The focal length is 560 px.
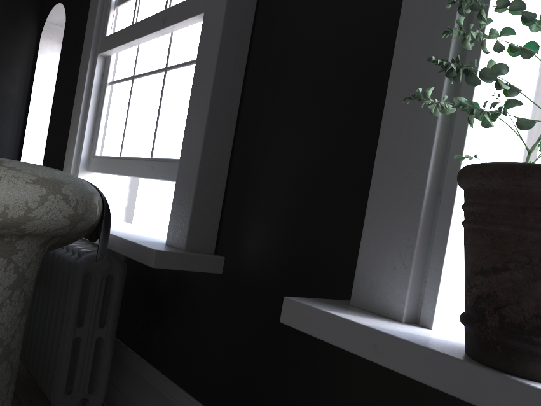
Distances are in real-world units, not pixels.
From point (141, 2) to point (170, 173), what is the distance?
3.66ft

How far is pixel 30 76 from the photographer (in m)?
5.46

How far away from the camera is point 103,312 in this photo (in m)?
2.63

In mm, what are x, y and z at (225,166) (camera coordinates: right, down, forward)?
(-180, -146, 2265)

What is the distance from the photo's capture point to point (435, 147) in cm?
130

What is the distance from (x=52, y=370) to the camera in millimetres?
2522

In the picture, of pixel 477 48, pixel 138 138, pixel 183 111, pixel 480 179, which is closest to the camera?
pixel 480 179

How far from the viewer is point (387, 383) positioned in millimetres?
1466

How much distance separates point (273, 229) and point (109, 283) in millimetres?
1047

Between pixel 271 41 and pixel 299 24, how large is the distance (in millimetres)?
166

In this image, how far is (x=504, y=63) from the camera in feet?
3.15

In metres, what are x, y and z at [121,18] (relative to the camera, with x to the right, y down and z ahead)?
(-0.87, -1.07, 3.36)

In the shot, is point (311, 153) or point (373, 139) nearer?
point (373, 139)

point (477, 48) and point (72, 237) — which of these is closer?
point (477, 48)

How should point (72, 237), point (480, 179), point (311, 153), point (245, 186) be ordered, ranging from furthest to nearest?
point (245, 186), point (72, 237), point (311, 153), point (480, 179)

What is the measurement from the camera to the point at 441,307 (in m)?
1.27

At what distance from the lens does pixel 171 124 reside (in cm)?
271

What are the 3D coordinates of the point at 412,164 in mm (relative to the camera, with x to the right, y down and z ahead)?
(336, -91, 1336)

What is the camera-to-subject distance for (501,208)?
3.01ft

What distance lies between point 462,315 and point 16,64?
5.35 meters

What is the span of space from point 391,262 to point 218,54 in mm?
1227

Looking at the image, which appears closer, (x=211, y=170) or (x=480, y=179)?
(x=480, y=179)

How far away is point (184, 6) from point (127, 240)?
1.10m
